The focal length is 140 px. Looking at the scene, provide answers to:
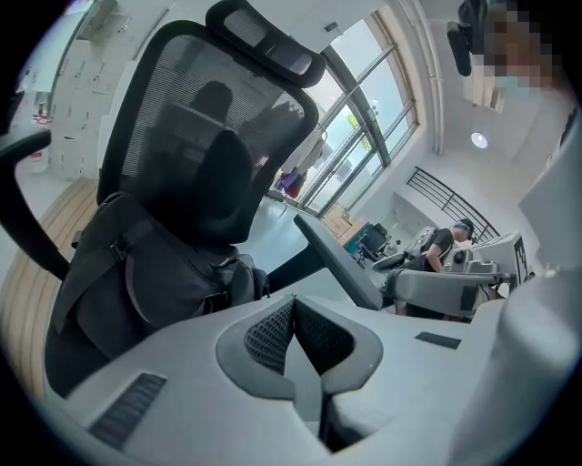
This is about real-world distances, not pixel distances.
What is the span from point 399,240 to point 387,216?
3.972 feet

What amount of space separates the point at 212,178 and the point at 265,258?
1128mm

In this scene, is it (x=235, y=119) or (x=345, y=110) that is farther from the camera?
(x=345, y=110)

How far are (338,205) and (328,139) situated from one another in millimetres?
1805

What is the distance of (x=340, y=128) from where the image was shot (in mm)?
2293

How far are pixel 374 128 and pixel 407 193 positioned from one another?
109.39 inches

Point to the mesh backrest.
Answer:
(195, 127)

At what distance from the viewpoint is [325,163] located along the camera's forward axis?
271.5 centimetres

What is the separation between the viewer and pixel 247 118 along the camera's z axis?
0.962ft

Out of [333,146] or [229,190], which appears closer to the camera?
[229,190]

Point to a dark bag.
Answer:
[146, 272]

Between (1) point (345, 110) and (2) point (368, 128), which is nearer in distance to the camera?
(1) point (345, 110)

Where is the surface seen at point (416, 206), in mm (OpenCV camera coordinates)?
(4113, -764, 3607)

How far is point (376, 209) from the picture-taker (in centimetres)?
440.2

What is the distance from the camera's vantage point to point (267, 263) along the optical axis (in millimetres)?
1328

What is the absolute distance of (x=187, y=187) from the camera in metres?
0.30

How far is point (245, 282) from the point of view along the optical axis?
9.48 inches

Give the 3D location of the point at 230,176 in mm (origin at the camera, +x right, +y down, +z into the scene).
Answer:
(-166, -144, 342)

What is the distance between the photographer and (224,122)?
272mm
